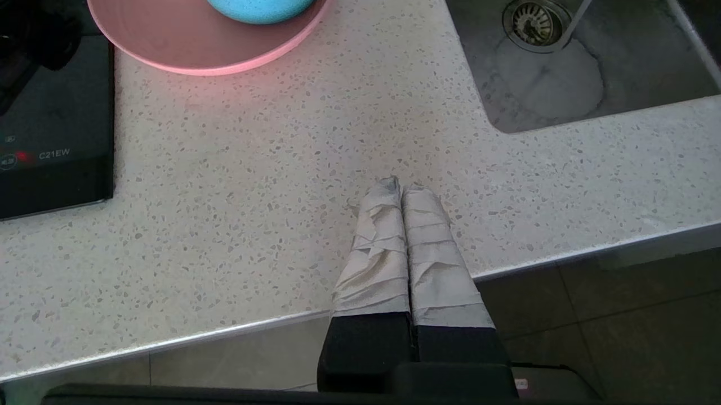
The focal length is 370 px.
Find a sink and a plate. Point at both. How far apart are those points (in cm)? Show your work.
Sink: at (648, 85), depth ≈ 30.7 cm
Plate: at (186, 51), depth ≈ 29.6 cm
Difference across the image ≈ 38.3 cm
Depth difference = 30.7 − 29.6 = 1.1 cm
Distance = √(difference across the image² + depth difference²) = √(38.3² + 1.1²) = 38.3 cm
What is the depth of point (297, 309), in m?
0.250
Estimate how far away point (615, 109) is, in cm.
29.7
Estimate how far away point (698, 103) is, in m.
0.299
